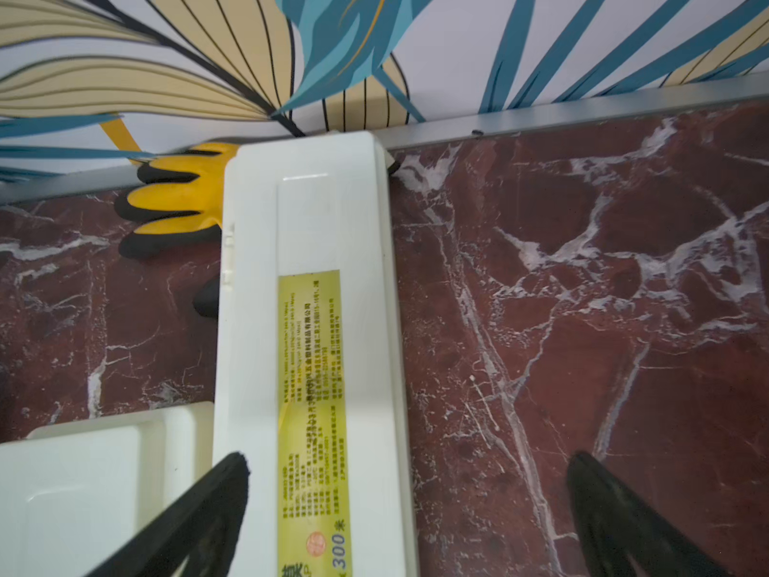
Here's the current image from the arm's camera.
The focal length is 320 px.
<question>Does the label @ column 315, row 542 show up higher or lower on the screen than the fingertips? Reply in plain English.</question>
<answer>The label @ column 315, row 542 is lower in the photo.</answer>
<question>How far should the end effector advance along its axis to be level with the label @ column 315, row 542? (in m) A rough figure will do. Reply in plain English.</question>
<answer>Ignoring sideways offset, the label @ column 315, row 542 is ahead of the fingertips along the gripper's axis by 0.01 m.</answer>
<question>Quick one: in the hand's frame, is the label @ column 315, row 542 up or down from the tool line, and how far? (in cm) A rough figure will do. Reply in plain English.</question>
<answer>In gripper coordinates, the vertical correction needed to align with the label @ column 315, row 542 is 6 cm down.</answer>
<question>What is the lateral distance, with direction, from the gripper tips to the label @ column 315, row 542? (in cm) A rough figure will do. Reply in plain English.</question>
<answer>With respect to the gripper tips, the lateral displacement of the label @ column 315, row 542 is 4 cm to the left.</answer>
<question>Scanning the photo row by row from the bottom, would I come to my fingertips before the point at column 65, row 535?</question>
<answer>No.</answer>
